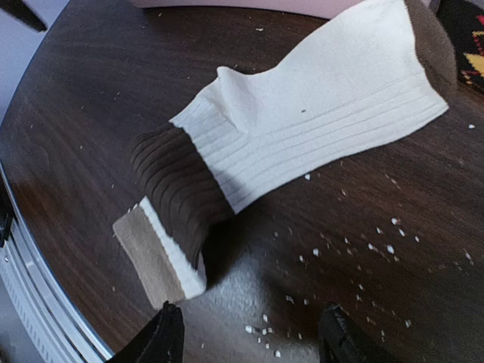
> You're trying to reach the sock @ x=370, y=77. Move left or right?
For the sock @ x=370, y=77, it's right.
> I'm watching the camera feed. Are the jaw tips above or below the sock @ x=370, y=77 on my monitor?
In the photo, the jaw tips are below the sock @ x=370, y=77.
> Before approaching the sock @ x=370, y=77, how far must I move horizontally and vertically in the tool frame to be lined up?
It's 2.6 in right and 3.5 in up in the gripper's frame.
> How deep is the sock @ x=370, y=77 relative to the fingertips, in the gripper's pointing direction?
Approximately 2.9 in.
